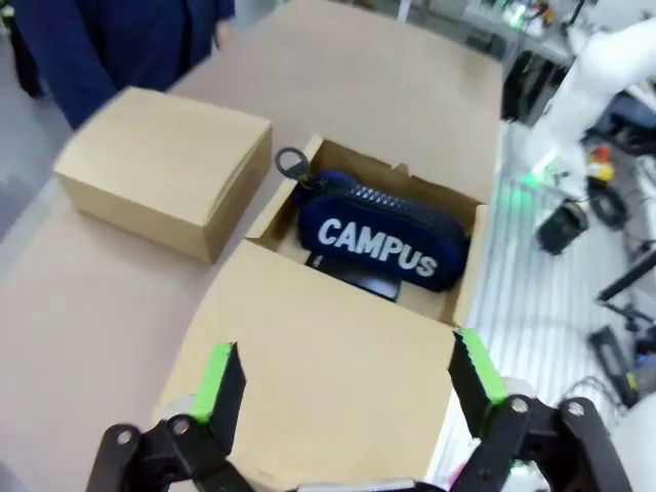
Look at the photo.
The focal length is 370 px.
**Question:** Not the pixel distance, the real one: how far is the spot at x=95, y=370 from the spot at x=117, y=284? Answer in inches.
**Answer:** 4.4 inches

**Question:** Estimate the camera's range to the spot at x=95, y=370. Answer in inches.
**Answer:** 14.0 inches

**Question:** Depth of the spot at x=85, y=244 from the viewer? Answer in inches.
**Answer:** 16.9 inches

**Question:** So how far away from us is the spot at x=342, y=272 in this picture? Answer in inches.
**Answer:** 18.4 inches

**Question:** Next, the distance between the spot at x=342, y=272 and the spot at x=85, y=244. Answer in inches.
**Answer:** 13.8 inches

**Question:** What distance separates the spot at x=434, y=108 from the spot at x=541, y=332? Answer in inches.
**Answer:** 18.8 inches

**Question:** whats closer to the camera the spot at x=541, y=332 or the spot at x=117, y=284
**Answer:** the spot at x=117, y=284

